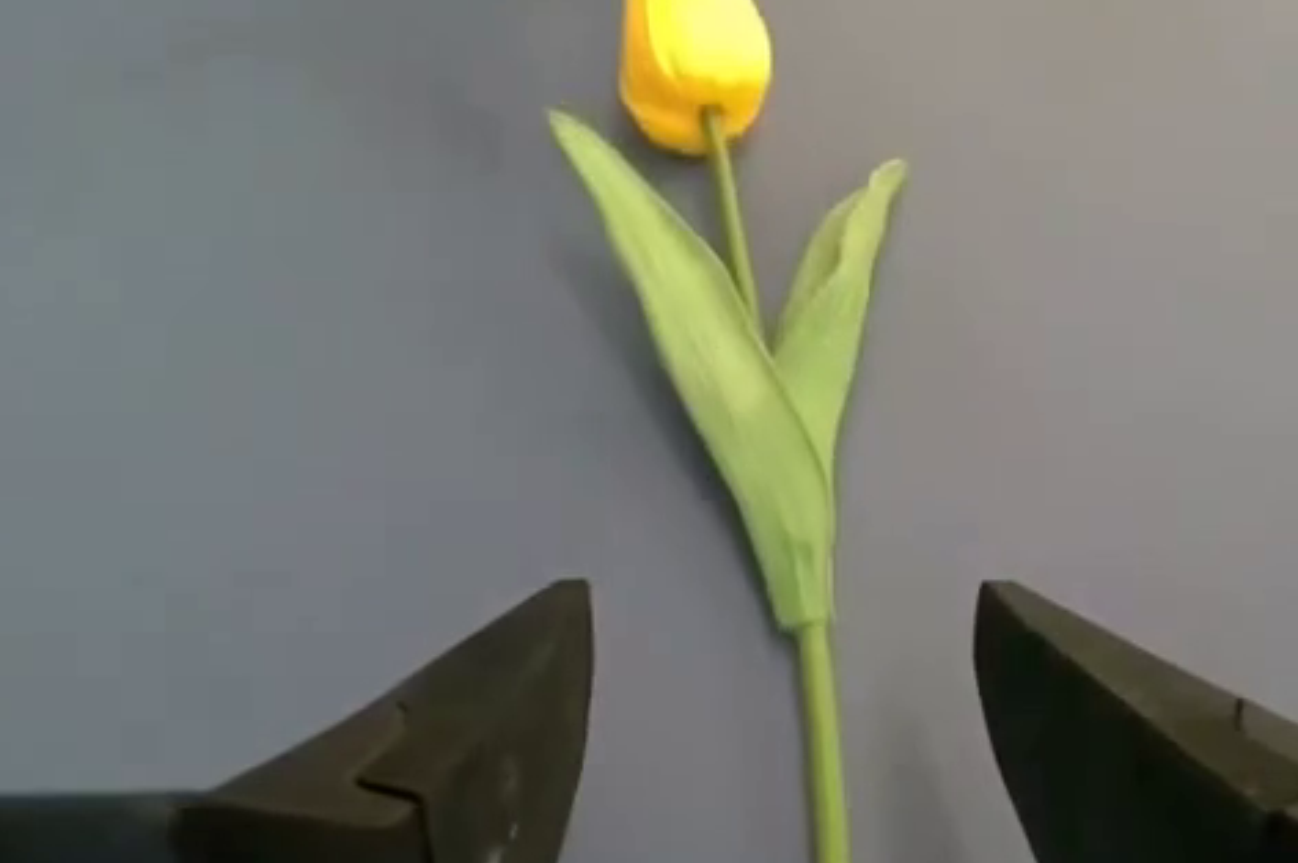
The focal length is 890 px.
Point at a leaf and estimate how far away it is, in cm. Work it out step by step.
Position in the image: (708, 342)
Endpoints: (668, 376), (756, 335)
Apparent size = sqrt((756 - 668)**2 + (376 - 335)**2) = 97 px
Physical size ~ 1.7 cm
Depth = focal length * physical size / apparent size = 890 * 1.7 / 97 = 15.6 cm
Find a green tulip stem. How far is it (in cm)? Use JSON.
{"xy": [713, 114], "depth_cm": 19.1}
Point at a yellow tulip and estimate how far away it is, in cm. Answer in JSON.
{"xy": [697, 53], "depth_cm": 18.4}
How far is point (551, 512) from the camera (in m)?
0.16
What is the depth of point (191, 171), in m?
0.22
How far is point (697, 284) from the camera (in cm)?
16.3
